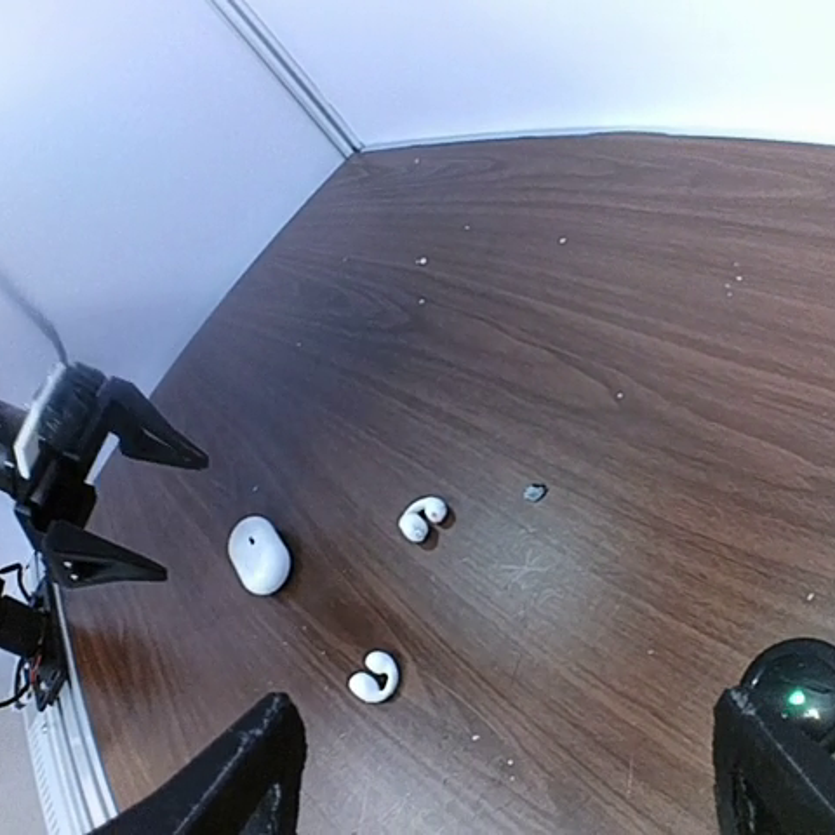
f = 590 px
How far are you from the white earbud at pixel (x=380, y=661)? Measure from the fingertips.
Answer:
219 mm
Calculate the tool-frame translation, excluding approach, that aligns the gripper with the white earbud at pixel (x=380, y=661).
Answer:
left: 64 mm / down: 148 mm
